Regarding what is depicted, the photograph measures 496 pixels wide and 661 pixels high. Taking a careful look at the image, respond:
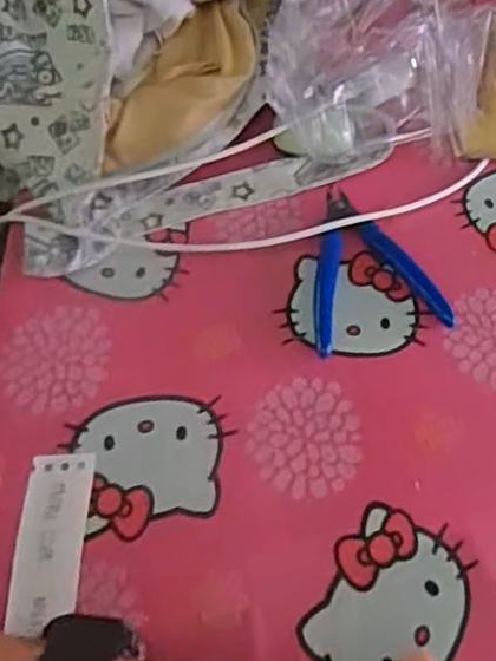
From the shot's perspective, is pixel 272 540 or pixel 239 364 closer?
pixel 272 540

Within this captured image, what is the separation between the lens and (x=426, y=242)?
0.514 m

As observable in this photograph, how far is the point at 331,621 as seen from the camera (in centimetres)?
40.9

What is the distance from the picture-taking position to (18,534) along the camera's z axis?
17.29 inches

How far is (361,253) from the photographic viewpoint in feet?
1.676

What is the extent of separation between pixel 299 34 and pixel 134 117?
0.404 feet

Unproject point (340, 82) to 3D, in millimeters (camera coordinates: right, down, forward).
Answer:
(64, -173, 537)

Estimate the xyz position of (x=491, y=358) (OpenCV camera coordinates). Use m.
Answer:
(0.146, 0.017, 0.474)

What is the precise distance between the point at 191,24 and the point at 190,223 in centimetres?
14.3

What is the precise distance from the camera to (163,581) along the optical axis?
42.2 cm

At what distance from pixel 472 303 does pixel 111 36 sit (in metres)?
0.289

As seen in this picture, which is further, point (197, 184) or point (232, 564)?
point (197, 184)

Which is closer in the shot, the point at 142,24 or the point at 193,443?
the point at 193,443

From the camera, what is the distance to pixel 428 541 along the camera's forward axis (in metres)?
0.424

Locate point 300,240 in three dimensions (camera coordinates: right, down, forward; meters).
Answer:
(0.034, -0.058, 0.510)

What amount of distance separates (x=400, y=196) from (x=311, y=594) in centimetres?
26.3

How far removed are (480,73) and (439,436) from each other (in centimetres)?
25.0

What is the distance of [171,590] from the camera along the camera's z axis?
1.374 ft

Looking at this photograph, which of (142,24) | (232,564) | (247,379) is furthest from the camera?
(142,24)

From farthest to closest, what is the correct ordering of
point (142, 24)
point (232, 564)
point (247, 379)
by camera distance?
point (142, 24), point (247, 379), point (232, 564)

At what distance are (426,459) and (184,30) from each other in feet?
1.085

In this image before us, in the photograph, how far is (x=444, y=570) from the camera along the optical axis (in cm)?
41.7

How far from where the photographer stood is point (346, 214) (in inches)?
20.26
